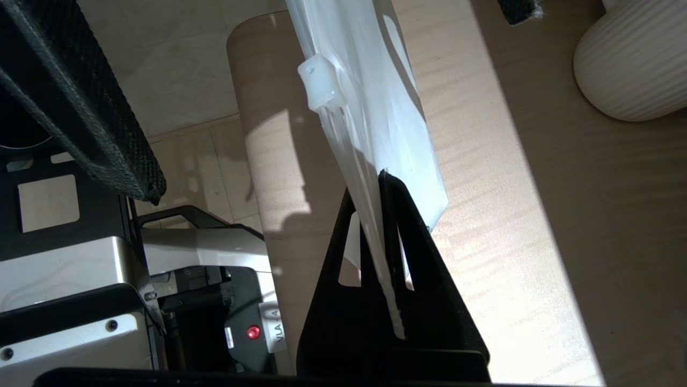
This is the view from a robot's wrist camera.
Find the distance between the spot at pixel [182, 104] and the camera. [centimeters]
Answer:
116.6 cm
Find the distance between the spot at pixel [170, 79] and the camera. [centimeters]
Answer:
119.1 cm
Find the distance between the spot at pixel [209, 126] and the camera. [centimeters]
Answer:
114.3 cm
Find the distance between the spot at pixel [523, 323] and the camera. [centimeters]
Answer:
24.4 cm
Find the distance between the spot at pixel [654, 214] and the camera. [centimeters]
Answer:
25.6 cm
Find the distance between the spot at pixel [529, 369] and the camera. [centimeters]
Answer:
23.8 cm
